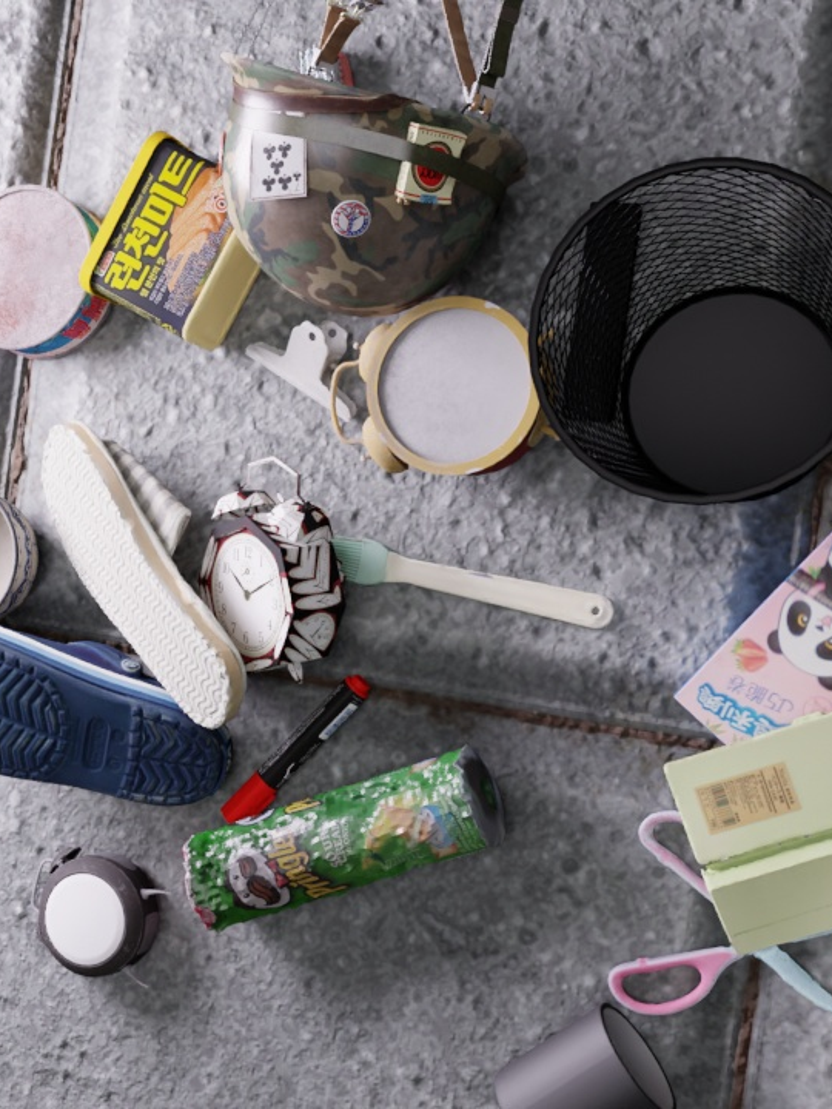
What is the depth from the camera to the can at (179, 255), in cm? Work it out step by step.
Edges: (215, 163), (137, 314)
Real span parallel to the image plane: about 12.7 cm
Apparent span = sqrt((215 - 137)^2 + (314 - 163)^2) = 170 px
Focal length: about 1410 px
Distance = focal length * real span / apparent span = 1410 * 12.7 / 170 = 105.3 cm
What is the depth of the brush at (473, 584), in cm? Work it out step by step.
Edges: (338, 557), (614, 609)
Real span parallel to the image plane: about 19.8 cm
Apparent span = sqrt((614 - 338)^2 + (609 - 557)^2) = 281 px
Distance = focal length * real span / apparent span = 1410 * 19.8 / 281 = 99.4 cm
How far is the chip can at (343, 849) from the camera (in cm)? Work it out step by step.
Edges: (185, 889), (499, 788)
Real span parallel to the image plane: about 23.0 cm
Apparent span = sqrt((499 - 185)^2 + (889 - 788)^2) = 330 px
Distance = focal length * real span / apparent span = 1410 * 23.0 / 330 = 98.3 cm
